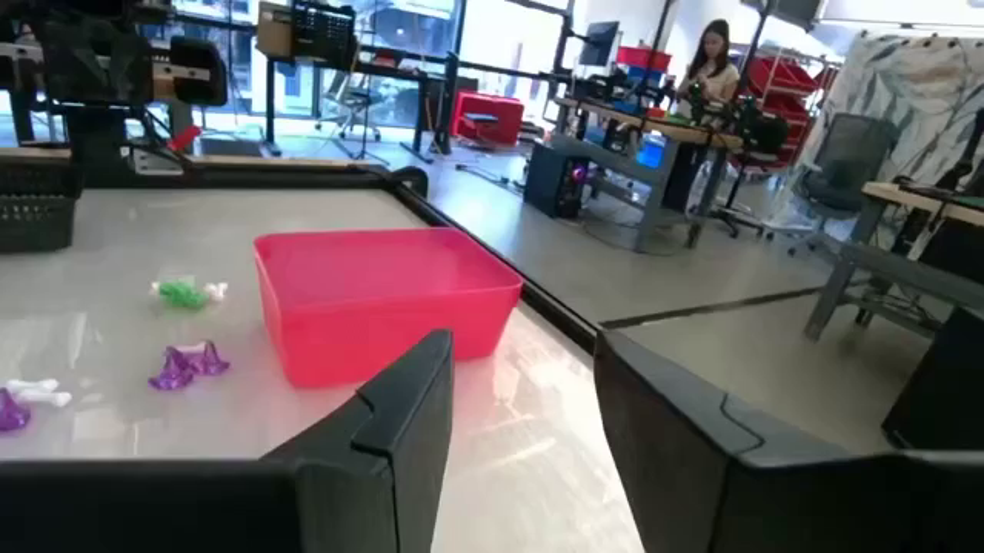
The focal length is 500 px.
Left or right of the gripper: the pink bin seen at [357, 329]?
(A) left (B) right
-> A
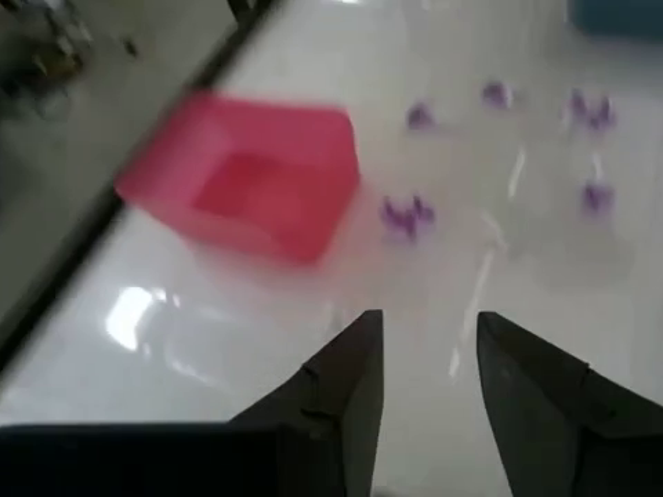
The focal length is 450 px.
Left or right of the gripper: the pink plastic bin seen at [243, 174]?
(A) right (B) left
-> B
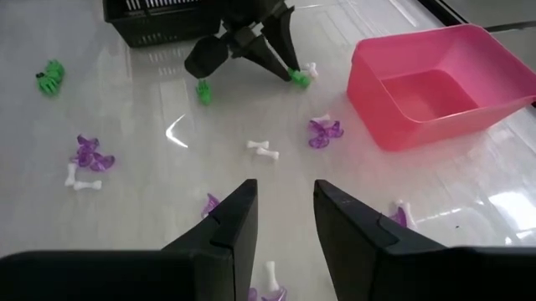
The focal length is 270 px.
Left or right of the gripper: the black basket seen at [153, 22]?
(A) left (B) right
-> A
